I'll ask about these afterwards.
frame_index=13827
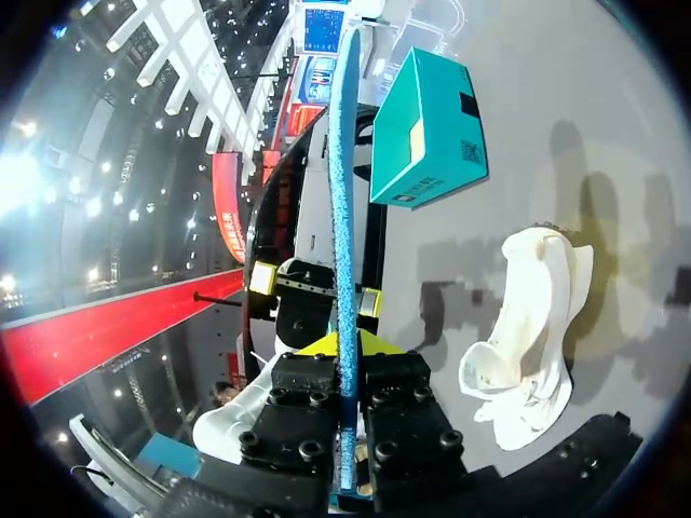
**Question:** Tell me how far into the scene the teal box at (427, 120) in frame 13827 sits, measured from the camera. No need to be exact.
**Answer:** Approximately 331 millimetres

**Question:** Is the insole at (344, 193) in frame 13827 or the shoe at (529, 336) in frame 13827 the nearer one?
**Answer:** The insole

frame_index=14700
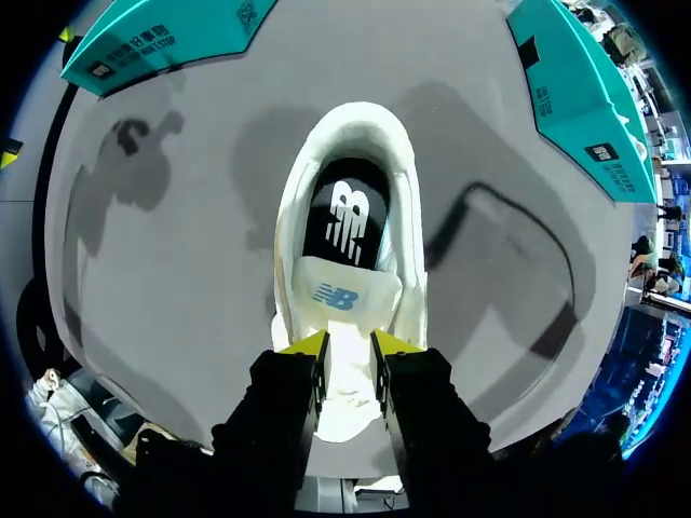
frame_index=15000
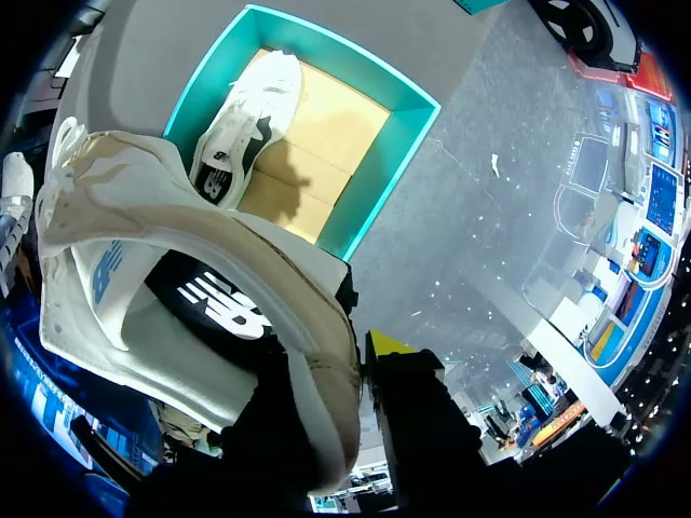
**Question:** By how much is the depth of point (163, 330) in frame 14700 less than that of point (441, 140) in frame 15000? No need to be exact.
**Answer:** 1028 millimetres

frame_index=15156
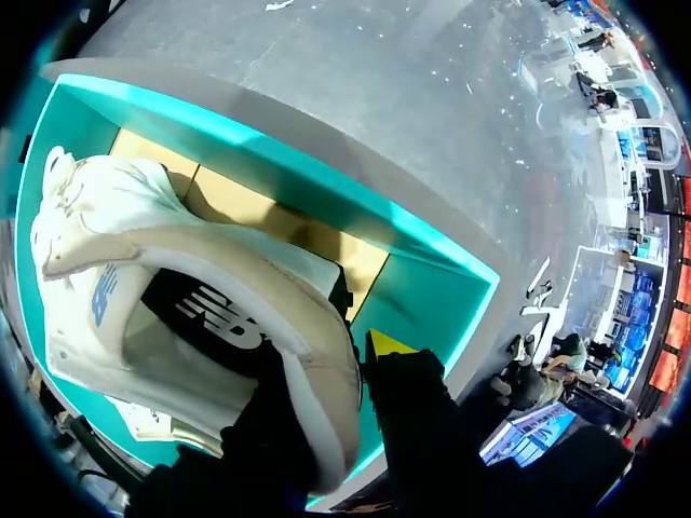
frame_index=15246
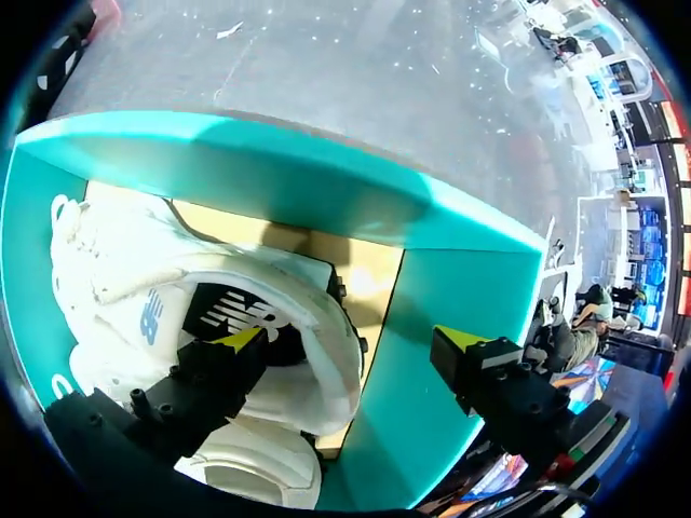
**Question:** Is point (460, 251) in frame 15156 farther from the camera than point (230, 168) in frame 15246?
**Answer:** Yes

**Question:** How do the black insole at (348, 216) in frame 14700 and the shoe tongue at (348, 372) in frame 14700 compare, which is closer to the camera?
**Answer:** The shoe tongue

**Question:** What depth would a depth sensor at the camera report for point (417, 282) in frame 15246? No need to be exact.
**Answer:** Approximately 172 millimetres

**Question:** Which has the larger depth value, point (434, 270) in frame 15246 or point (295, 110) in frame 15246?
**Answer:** Point (295, 110) in frame 15246

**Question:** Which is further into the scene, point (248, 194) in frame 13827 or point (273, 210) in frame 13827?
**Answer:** Point (248, 194) in frame 13827

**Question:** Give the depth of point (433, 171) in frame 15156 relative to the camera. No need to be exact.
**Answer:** Approximately 1181 millimetres

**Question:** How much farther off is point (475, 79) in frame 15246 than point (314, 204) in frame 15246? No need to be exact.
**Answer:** Approximately 141 millimetres

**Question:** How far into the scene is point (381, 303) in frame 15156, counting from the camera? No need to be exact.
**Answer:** Approximately 206 millimetres

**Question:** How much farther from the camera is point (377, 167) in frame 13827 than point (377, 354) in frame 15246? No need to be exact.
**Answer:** 494 millimetres

